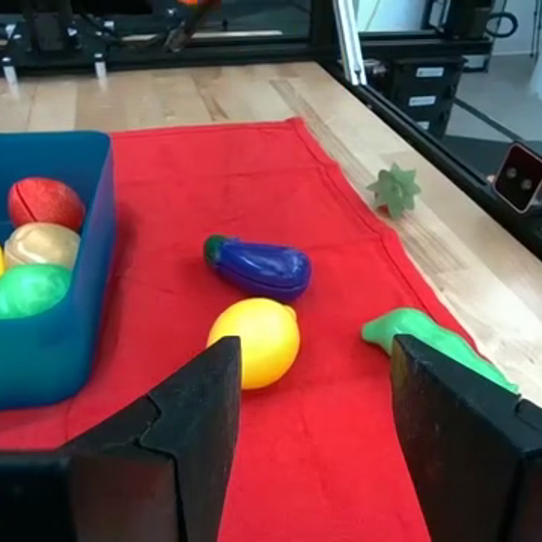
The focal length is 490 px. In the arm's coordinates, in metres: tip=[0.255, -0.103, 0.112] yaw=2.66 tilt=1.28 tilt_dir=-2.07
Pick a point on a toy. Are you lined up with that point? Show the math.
Toy: pixel (258, 318)
Where the gripper would land if lowered straight down: below the image
Offset right in the image ≈ -0.014 m
Offset up in the image ≈ 0.100 m
Image right, in the arm's axes = (cos(yaw), sin(yaw)) = (cos(2.66), sin(2.66)) = (-0.886, 0.463)
Image up, in the arm's axes = (-sin(yaw), cos(yaw)) = (-0.463, -0.886)
Move = offset right · image right + offset up · image up = -0.014 · (-0.886, 0.463) + 0.100 · (-0.463, -0.886) = (-0.034, -0.095) m
Target = tip + move = (0.255, -0.103) + (-0.034, -0.095) = (0.221, -0.198) m
Distance to move = √((-0.034)² + (-0.095)²) = 0.101 m
Lined up (within 0.02 m)? 0.101 ≥ 0.02, so no
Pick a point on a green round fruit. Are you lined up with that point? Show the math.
Green round fruit: pixel (30, 288)
Where the gripper would land if lowered straight down: below the image
Offset right in the image ≈ -0.125 m
Offset up in the image ≈ 0.110 m
Image right, in the arm's axes = (cos(yaw), sin(yaw)) = (cos(2.66), sin(2.66)) = (-0.886, 0.463)
Image up, in the arm's axes = (-sin(yaw), cos(yaw)) = (-0.463, -0.886)
Move = offset right · image right + offset up · image up = -0.125 · (-0.886, 0.463) + 0.110 · (-0.463, -0.886) = (0.060, -0.155) m
Target = tip + move = (0.255, -0.103) + (0.060, -0.155) = (0.315, -0.258) m
Distance to move = √(0.060² + (-0.155)²) = 0.166 m
Lined up (within 0.02 m)? 0.166 ≥ 0.02, so no
